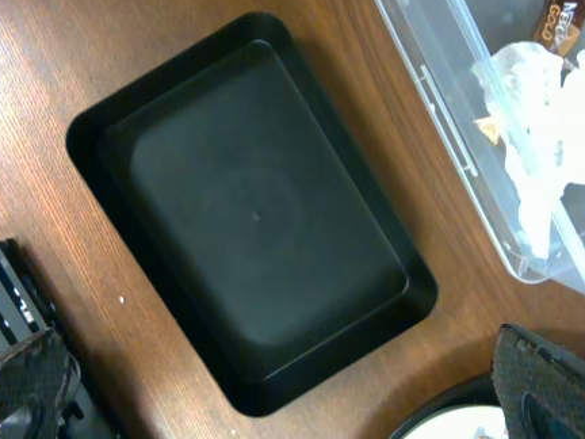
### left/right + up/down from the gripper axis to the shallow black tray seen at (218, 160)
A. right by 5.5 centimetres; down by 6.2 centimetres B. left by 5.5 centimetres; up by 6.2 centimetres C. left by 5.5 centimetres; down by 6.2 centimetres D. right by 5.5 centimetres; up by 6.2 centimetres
C

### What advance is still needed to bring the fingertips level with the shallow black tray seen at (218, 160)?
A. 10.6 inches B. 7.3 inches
A

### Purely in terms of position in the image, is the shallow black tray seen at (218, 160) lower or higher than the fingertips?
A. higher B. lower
A

